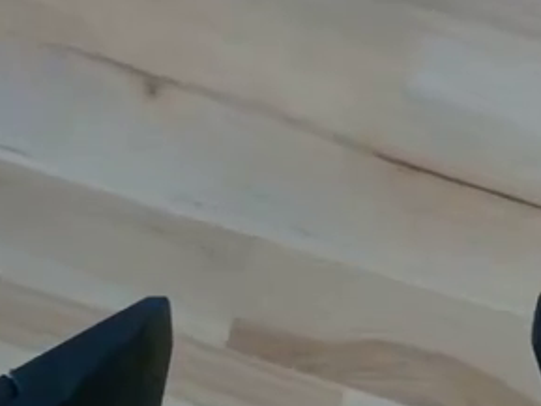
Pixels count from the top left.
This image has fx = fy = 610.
**Measured from the camera, is the spot at [311, 223] farther than the spot at [88, 395]?
1: Yes
2: No**
1: Yes

**How far is the spot at [281, 53] located from the spot at [362, 62], in cm?**
2.7 centimetres

**What depth does the camera see the spot at [281, 53] at?
1: 42.6 centimetres
2: 21.0 centimetres
3: 5.1 centimetres
4: 10.3 centimetres**
2: 21.0 centimetres

